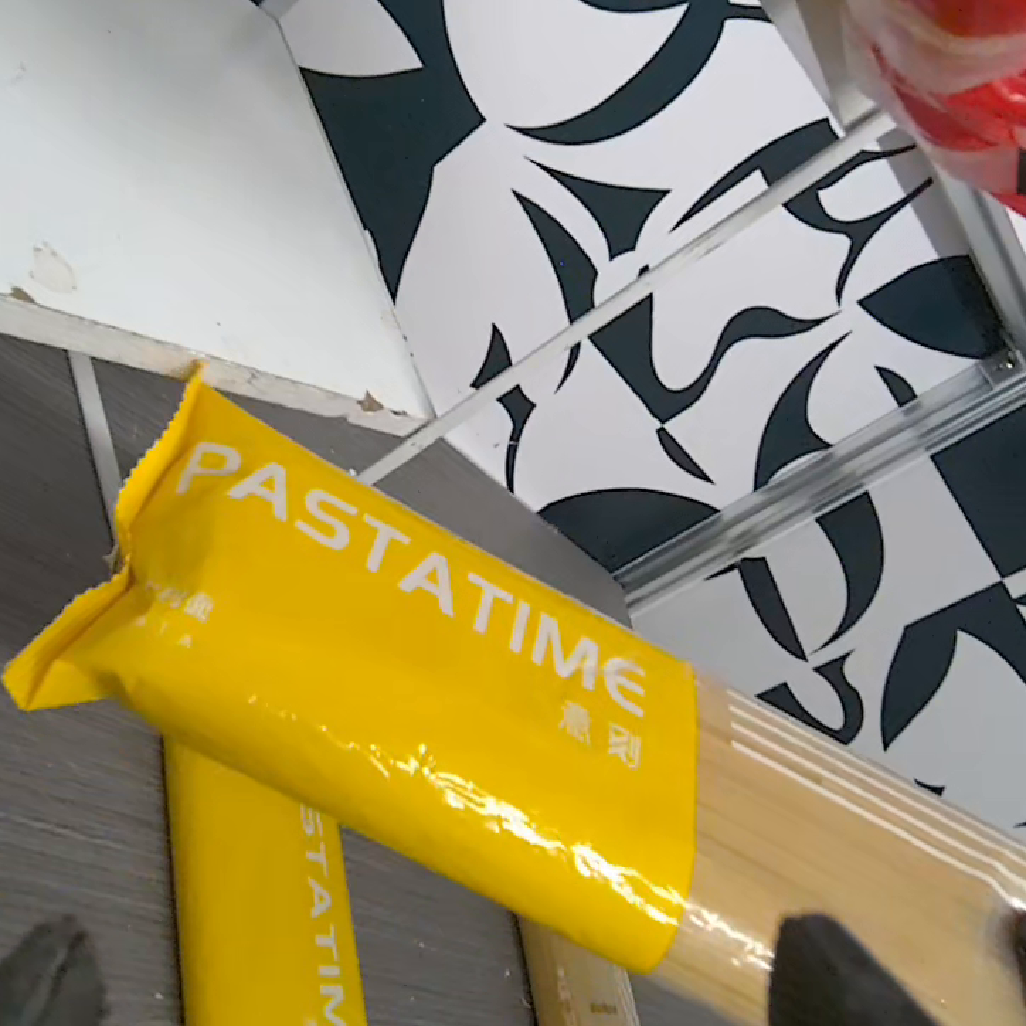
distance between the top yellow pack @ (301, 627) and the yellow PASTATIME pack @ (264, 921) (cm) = 19.5
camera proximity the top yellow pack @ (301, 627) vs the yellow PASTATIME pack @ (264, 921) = top yellow pack
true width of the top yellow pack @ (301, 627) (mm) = 70
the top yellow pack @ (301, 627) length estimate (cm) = 14.6
